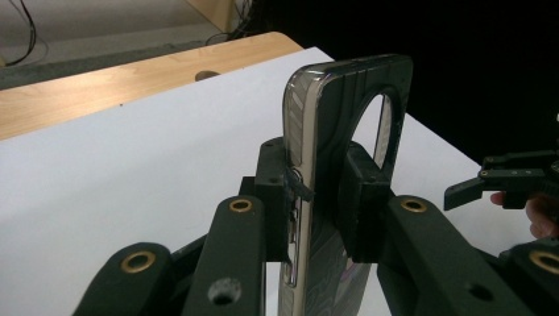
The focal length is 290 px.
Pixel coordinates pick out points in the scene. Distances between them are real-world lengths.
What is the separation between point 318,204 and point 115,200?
0.250m

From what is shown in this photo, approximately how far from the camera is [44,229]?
240 millimetres

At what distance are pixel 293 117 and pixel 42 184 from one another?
0.290 meters

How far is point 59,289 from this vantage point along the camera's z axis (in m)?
0.216

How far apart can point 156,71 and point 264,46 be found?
0.746 ft

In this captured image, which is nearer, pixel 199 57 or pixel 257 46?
pixel 199 57

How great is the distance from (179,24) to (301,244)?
1991mm

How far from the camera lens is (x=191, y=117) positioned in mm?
369

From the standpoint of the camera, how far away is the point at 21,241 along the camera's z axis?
23.0cm

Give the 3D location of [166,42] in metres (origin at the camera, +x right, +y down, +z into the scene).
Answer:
(-0.632, -0.651, 1.613)

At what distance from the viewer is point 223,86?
0.426 m

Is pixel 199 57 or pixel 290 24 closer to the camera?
pixel 199 57

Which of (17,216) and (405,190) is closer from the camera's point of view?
(17,216)

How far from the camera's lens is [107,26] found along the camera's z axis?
1.564 meters

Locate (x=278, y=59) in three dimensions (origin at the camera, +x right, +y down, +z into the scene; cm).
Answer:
(0.1, -17.6, 51.4)

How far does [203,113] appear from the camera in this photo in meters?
0.379

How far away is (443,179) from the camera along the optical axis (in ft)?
1.382
